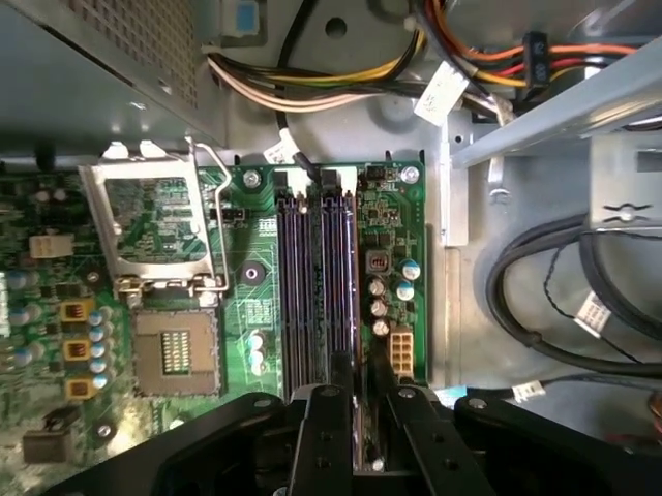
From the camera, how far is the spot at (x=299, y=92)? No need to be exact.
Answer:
18cm from the camera.
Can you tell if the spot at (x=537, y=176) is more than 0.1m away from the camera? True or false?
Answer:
true
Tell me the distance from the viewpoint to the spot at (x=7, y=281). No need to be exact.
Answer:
19cm, roughly.
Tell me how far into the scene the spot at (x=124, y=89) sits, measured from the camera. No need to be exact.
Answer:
About 10cm from the camera.
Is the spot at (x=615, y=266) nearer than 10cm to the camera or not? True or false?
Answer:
false
